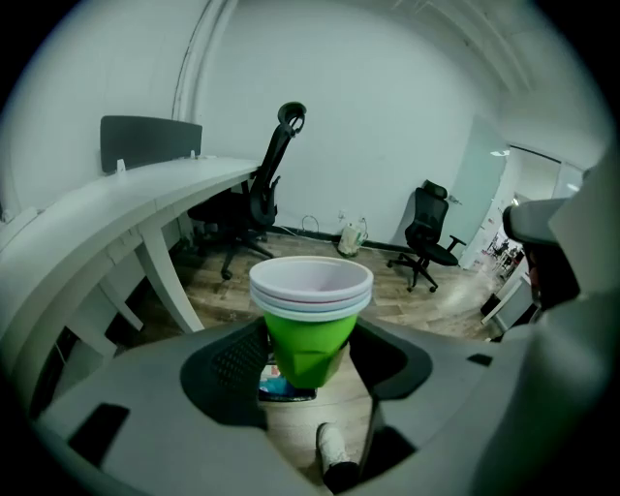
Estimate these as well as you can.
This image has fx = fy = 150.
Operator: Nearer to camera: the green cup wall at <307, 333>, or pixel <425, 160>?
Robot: the green cup wall at <307, 333>
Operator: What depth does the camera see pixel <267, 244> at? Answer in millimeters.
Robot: approx. 1426 mm
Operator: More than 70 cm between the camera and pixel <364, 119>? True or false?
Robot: true
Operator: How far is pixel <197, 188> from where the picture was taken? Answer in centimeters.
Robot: approx. 27.3 cm
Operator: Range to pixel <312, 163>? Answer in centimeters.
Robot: approx. 126.4 cm
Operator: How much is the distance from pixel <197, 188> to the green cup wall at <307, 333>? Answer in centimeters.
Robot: approx. 37.5 cm
